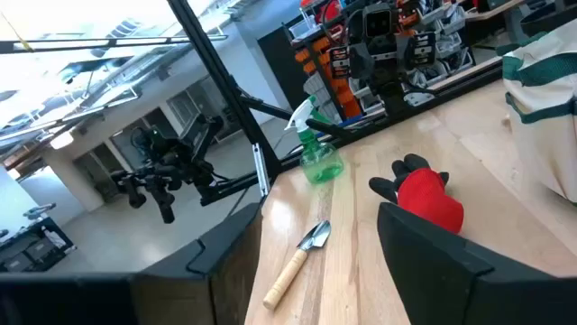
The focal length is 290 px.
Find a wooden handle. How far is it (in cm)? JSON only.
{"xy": [275, 293], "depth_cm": 36.6}
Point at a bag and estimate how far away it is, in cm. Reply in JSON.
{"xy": [539, 64], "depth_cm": 24.4}
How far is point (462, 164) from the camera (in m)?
0.428
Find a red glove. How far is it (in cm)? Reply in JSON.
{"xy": [424, 199], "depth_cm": 31.3}
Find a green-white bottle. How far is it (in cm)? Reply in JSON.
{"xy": [321, 162], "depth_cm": 61.8}
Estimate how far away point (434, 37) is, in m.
0.500
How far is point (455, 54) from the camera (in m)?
2.084
